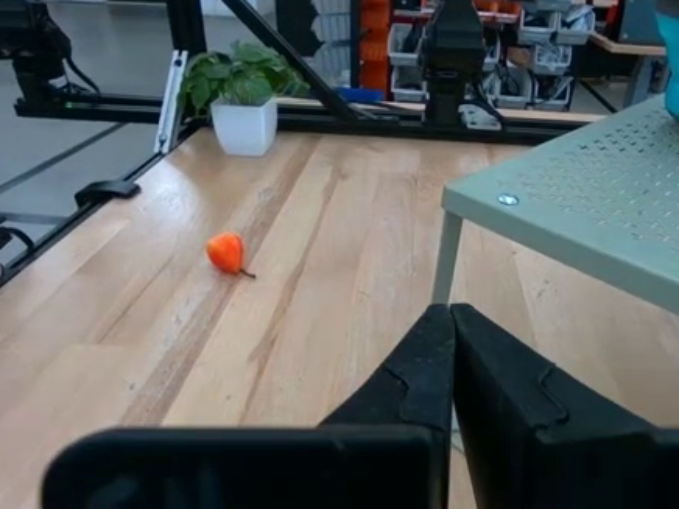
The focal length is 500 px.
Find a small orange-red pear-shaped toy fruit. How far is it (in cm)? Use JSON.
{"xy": [225, 248], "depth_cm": 42.0}
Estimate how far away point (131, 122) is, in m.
0.749
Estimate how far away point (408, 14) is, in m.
2.437
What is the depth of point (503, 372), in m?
0.072
